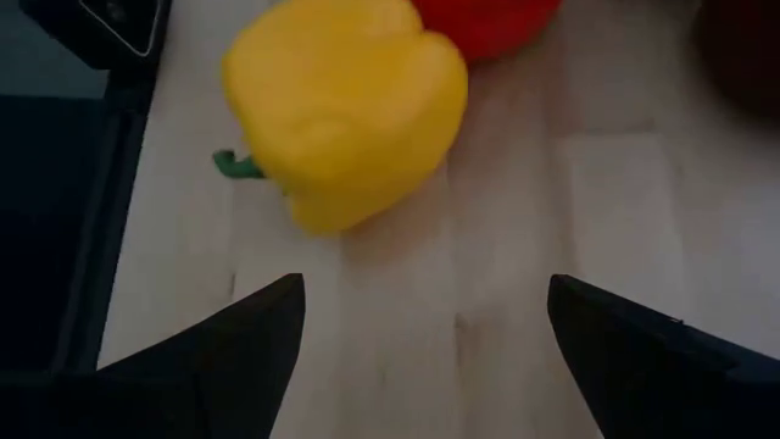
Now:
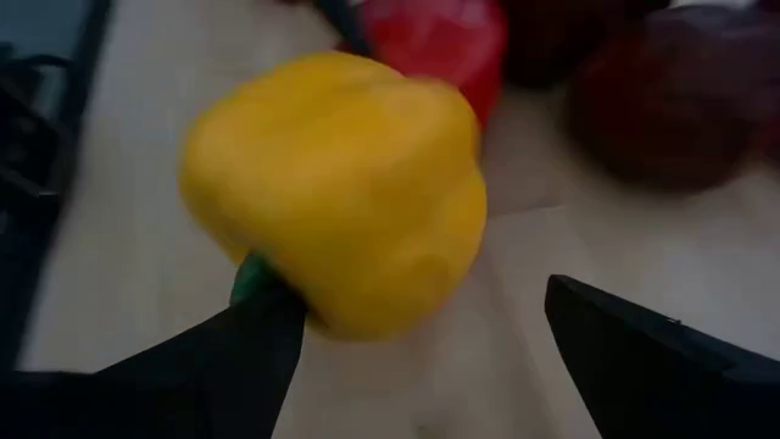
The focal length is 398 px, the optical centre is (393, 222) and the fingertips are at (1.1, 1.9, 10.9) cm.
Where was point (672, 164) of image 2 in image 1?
out of view
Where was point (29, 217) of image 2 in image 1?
[128, 76]
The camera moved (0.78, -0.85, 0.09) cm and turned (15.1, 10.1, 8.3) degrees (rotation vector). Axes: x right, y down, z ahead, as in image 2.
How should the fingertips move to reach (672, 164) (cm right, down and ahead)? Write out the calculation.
In image 1: out of view, so can't triangulate
Estimated depth ≈ 16.3 cm
Right of the camera ≈ 11.6 cm
Down from the camera ≈ -2.4 cm
From the fingertips = (right, down, depth) - fingertips = (11.6, -2.4, 16.3) - (1.1, 1.9, 10.9) = (10.5, -4.3, 5.4) cm
If I closed now, would that point be between the fingertips? no
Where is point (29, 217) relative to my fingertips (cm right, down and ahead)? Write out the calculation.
In image 1: (128, 76)
Lens distortion: too large to triangulate
Estimated depth ≈ 19.2 cm
Right of the camera ≈ -17.8 cm
Down from the camera ≈ -0.3 cm
From the fingertips = (right, down, depth) - fingertips = (-17.8, -0.3, 19.2) - (1.1, 1.9, 10.9) = (-18.9, -2.2, 8.3) cm
If I closed now, would that point be between the fingertips? no
